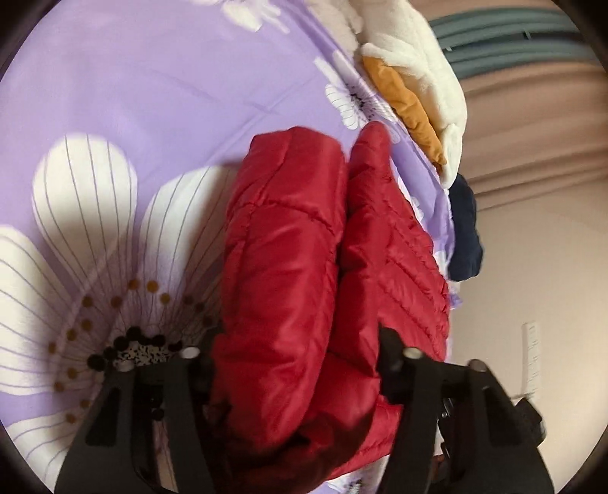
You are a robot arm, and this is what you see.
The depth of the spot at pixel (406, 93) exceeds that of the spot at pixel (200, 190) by 0.215 metres.
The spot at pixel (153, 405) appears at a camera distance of 0.065 metres.
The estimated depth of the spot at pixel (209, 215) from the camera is 0.144 metres.
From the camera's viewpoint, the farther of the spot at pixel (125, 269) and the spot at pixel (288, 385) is the spot at pixel (125, 269).
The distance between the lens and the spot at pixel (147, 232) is 0.111 metres.
